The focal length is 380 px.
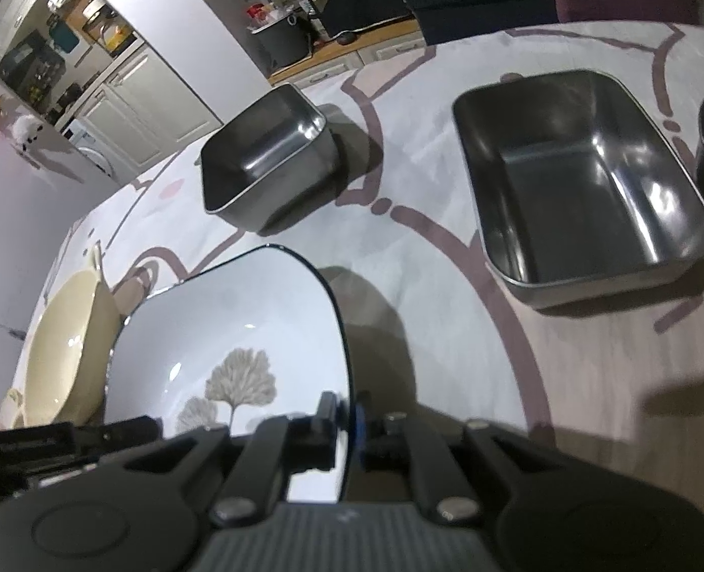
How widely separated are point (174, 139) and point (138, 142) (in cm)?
29.7

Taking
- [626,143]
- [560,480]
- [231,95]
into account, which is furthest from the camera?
[231,95]

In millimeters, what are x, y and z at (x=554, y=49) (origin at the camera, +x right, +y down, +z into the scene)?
(177, -212, 248)

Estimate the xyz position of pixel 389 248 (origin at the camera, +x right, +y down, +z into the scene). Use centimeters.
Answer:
(2.2, -2.2, 21.9)

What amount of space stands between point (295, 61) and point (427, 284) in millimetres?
2020

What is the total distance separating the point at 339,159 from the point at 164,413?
0.212 m

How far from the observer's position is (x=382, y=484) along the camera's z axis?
0.469 feet

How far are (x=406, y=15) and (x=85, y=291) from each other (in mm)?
1887

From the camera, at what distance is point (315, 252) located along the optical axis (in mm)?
243

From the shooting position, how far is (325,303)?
0.536 ft

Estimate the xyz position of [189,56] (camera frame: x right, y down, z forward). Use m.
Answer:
(-0.881, -1.287, 1.659)

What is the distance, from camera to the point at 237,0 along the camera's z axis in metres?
1.581

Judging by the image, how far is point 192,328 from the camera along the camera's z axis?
21.4 centimetres

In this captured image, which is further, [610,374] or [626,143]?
[626,143]

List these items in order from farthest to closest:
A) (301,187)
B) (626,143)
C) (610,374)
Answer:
(301,187) → (626,143) → (610,374)

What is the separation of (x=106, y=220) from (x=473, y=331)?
0.566 metres

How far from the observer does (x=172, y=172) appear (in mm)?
440

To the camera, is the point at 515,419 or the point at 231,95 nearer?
the point at 515,419

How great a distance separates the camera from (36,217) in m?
0.768

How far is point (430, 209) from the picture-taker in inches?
8.67

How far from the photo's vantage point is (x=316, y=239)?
25.0 cm

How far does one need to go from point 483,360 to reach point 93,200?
122.2 centimetres

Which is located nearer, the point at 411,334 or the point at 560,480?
the point at 560,480
